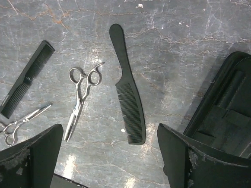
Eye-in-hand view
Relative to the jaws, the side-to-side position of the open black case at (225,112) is 171mm to the right.
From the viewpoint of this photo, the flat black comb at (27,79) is 318mm away.
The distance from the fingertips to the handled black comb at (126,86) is 146mm.
